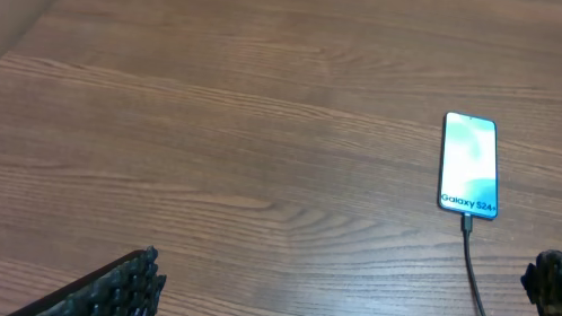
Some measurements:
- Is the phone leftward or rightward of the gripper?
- Right
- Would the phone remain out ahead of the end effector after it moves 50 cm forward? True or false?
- False
